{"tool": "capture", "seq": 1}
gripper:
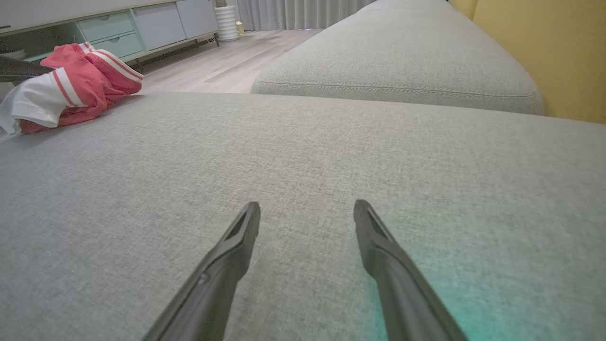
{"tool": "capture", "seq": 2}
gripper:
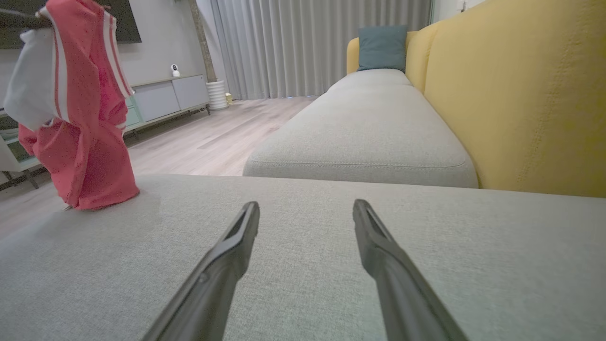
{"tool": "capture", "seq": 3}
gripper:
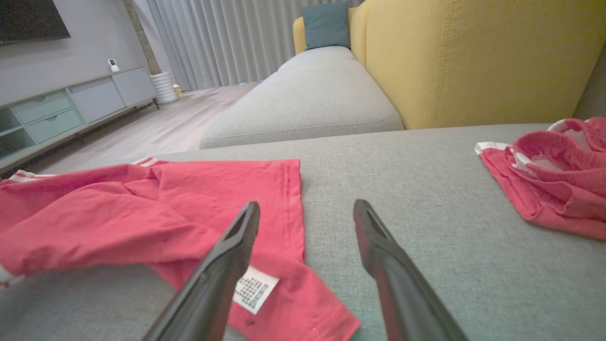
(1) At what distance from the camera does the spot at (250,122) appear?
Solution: 62.8 centimeters
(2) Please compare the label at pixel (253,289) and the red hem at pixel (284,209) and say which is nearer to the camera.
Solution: The label
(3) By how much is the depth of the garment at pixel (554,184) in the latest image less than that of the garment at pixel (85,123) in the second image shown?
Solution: 13.2 centimeters
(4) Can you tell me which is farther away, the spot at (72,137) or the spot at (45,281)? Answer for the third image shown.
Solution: The spot at (72,137)
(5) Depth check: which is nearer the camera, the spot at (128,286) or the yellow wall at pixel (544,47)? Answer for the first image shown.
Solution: The spot at (128,286)
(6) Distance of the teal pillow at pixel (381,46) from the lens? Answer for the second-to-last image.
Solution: 227.0 centimeters
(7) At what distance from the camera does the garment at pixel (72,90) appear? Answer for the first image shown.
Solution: 26.0 centimeters
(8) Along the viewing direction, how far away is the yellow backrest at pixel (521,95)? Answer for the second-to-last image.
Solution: 38.2 centimeters
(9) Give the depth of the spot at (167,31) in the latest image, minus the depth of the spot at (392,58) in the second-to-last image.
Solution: 106.1 centimeters
